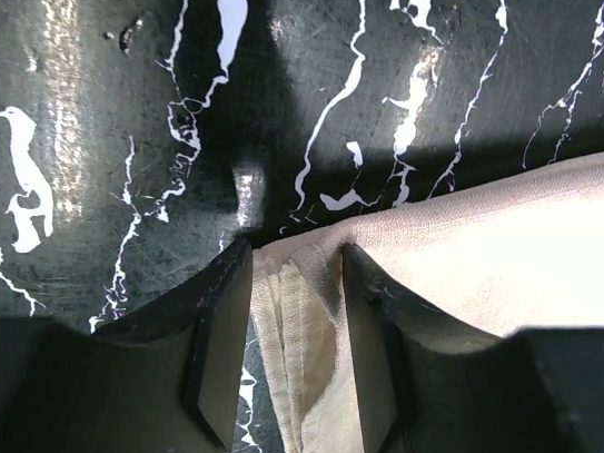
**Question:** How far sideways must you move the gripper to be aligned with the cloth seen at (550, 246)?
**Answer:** 4.4 in to the right

